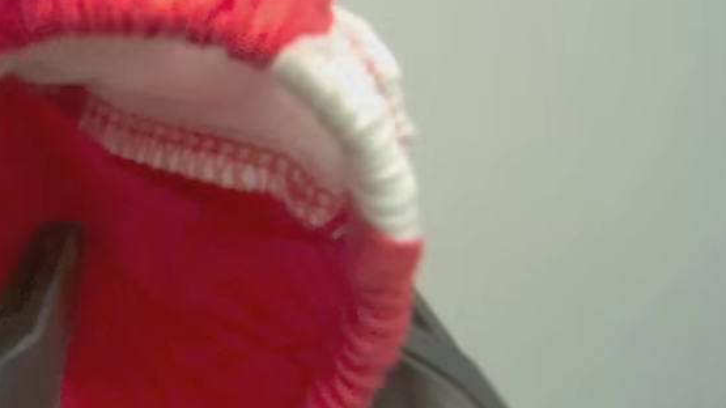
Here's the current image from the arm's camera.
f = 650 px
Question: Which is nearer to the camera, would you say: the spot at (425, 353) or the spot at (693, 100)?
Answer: spot at (425, 353)

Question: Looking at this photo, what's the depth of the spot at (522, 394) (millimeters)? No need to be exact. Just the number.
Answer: 721

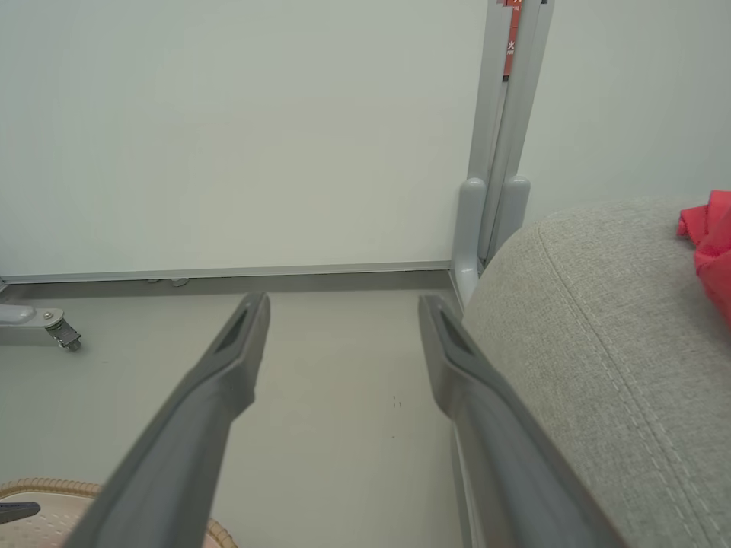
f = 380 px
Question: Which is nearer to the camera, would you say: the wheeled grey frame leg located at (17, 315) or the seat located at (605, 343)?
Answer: seat

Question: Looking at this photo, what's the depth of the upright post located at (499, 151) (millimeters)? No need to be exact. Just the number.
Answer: 582

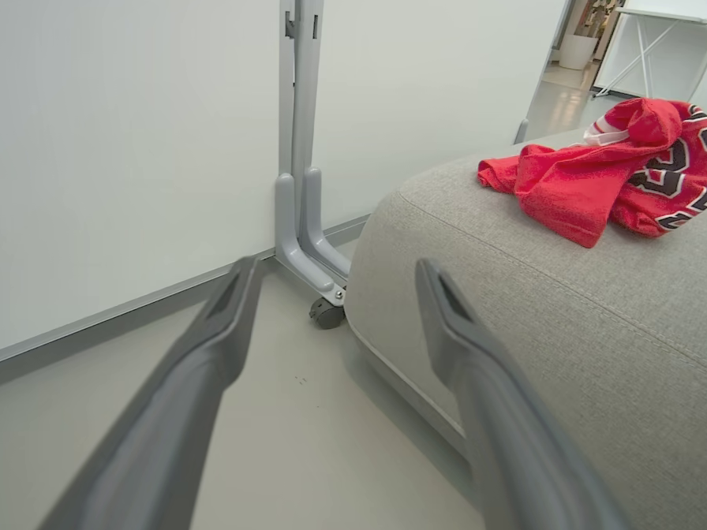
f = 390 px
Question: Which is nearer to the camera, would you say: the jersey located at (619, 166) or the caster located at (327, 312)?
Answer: jersey

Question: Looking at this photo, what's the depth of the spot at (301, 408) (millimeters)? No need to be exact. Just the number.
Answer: 583

